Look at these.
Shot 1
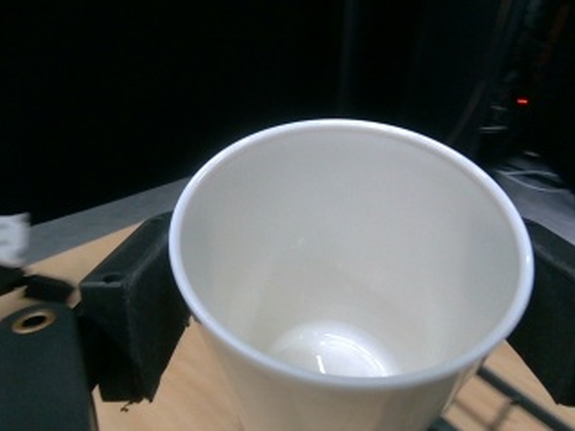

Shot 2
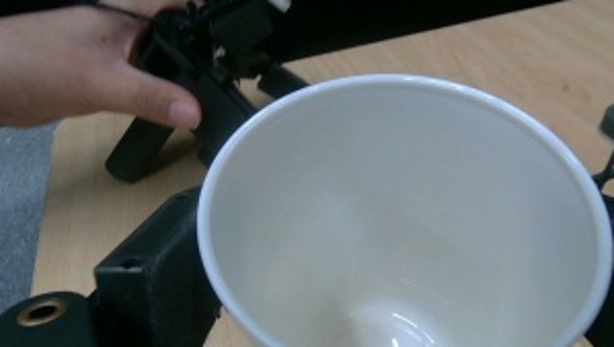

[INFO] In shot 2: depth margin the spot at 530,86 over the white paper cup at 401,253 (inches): 9
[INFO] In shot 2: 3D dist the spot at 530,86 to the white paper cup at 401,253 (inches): 12
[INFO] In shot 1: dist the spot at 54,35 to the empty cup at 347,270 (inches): 35
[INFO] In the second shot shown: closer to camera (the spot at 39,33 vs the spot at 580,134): spot at 39,33
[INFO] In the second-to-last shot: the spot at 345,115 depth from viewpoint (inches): 56
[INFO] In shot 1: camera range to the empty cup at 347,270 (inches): 5
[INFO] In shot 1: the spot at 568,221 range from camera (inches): 60
